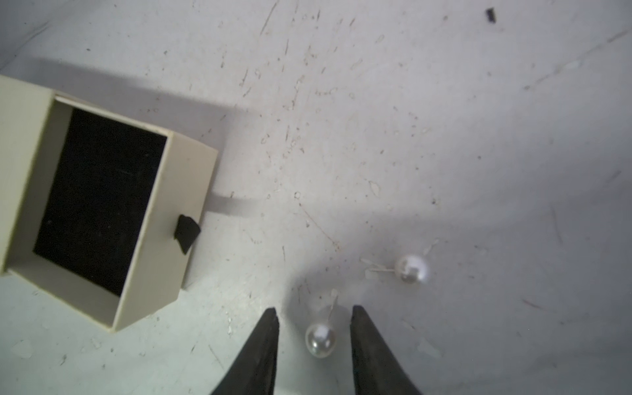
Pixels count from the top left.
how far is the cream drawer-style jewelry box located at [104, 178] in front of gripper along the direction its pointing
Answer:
35 millimeters
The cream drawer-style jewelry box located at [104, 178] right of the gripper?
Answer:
nope
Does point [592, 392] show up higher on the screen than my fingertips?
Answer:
nope
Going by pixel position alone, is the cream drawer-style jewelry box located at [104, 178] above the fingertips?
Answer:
yep
